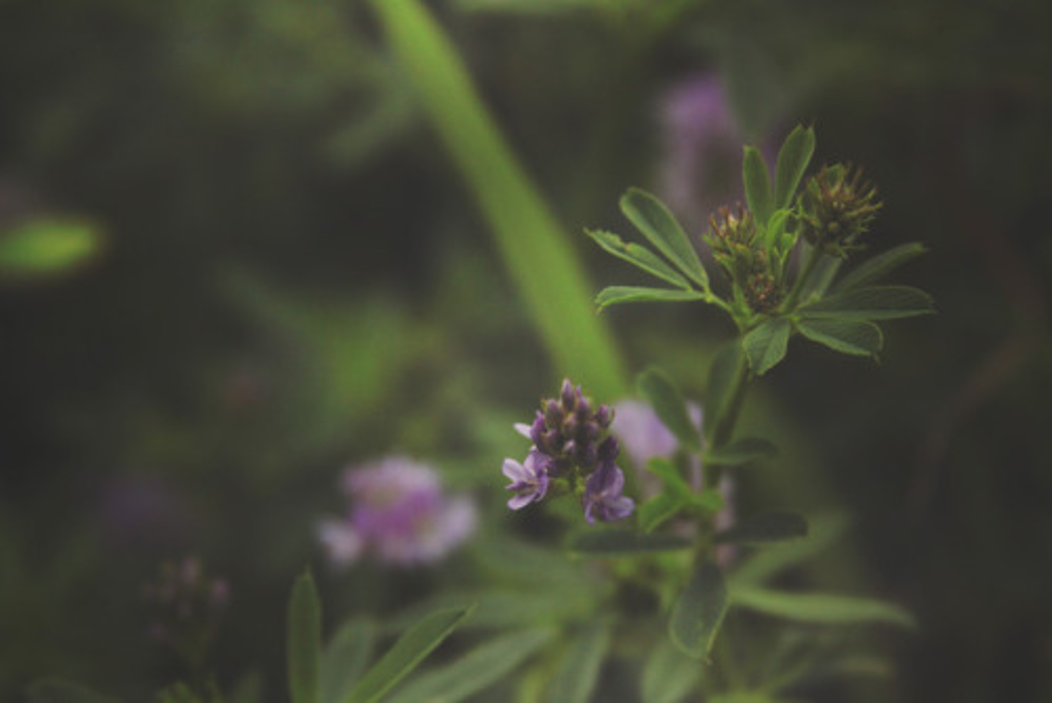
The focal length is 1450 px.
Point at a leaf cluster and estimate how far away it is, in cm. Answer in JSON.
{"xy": [766, 266], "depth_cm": 18.7}
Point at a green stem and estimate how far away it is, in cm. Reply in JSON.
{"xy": [726, 422], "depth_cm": 20.1}
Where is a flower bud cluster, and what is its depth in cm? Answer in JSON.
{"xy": [571, 457], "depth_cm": 18.2}
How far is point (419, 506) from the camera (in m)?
0.299
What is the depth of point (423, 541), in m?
0.302
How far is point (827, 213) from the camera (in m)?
0.181
